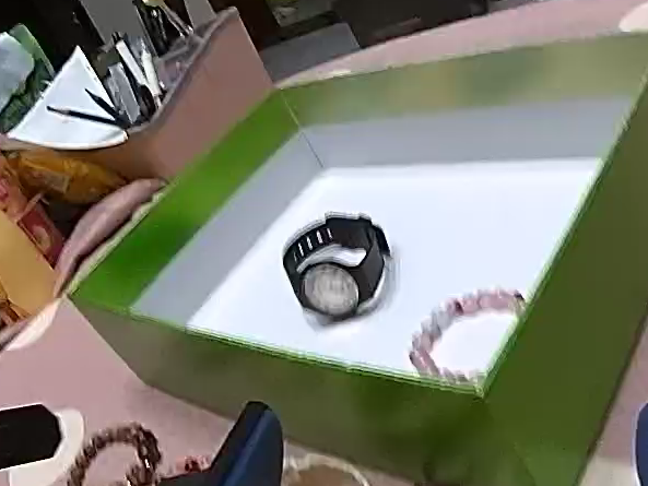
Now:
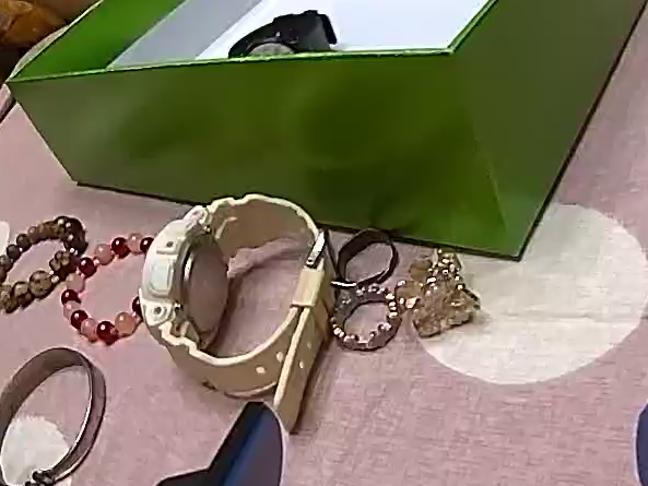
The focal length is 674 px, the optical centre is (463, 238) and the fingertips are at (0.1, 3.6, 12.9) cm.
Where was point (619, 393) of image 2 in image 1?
out of view
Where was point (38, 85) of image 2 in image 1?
[100, 312]
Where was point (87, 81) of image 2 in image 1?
[150, 325]
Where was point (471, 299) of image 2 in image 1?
out of view
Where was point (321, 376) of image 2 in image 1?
out of view
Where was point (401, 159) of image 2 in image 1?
[453, 422]
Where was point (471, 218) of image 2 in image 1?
[517, 477]
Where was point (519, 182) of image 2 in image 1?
[562, 440]
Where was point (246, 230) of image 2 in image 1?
[310, 483]
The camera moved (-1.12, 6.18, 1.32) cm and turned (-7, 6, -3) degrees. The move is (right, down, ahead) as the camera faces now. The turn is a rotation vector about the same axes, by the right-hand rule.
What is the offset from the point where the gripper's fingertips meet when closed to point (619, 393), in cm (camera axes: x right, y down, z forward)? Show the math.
In image 1: out of view, so can't triangulate
Depth by eye: about 16.5 cm
Right of the camera = (x - centre x) * depth / focal length = (619 - 463) * 16.5 / 674 = 3.8 cm
Down from the camera = (y - centre y) * depth / focal length = (393 - 238) * 16.5 / 674 = 3.8 cm
Offset = (right, down, depth) - fingertips = (3.8, 3.8, 16.5) - (0.1, 3.6, 12.9) = (3.7, 0.2, 3.6) cm
Between the fingers? no
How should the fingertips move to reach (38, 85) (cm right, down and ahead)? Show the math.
In image 1: (100, 312)
Lens distortion: too large to triangulate
Depth by eye: about 26.8 cm
Right of the camera: about -20.2 cm
Down from the camera: about -7.3 cm
Offset = (right, down, depth) - fingertips = (-20.2, -7.3, 26.8) - (0.1, 3.6, 12.9) = (-20.3, -10.9, 13.9) cm
Between the fingers? no
